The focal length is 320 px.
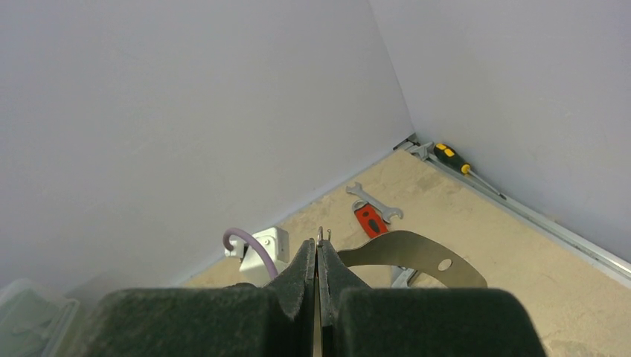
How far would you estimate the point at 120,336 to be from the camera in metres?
0.03

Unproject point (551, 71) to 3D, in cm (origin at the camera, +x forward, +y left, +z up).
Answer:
(34.4, -24.8, 12.1)

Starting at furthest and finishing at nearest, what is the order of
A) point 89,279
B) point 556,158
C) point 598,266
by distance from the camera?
1. point 89,279
2. point 556,158
3. point 598,266

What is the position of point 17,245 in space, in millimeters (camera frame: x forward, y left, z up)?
(609, 580, -118)

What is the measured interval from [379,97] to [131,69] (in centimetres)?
48.1

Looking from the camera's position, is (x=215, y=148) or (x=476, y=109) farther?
(x=215, y=148)

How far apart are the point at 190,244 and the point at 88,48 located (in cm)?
41.4

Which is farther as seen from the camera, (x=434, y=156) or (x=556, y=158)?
(x=434, y=156)

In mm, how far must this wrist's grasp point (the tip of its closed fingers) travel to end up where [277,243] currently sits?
231

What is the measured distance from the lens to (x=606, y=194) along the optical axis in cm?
36.7

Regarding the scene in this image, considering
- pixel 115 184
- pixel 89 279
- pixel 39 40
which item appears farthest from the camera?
pixel 89 279

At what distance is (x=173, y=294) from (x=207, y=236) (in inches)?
28.87

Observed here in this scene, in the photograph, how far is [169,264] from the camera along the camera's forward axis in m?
0.72

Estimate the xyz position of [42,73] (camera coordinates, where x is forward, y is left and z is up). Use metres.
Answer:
(0.518, 0.453, 0.178)

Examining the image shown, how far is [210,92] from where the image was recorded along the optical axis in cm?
60.4

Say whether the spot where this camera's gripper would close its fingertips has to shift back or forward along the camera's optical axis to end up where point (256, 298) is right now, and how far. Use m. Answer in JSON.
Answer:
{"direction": "back", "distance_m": 0.114}

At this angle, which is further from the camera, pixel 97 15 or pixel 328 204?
pixel 328 204

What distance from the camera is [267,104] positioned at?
2.113 ft

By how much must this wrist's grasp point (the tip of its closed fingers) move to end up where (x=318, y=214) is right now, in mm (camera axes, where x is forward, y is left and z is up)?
(531, 4, -40)

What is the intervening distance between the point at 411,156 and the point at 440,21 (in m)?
0.29

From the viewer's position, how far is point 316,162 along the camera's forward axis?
72.6 cm

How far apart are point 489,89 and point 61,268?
84.7 cm

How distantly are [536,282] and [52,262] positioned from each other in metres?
0.84

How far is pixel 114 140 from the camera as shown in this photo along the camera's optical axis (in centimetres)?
58.7

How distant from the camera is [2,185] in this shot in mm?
564

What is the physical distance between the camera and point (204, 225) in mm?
705

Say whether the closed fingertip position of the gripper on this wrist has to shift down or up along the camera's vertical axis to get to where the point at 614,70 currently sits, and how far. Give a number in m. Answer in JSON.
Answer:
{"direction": "up", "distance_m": 0.127}
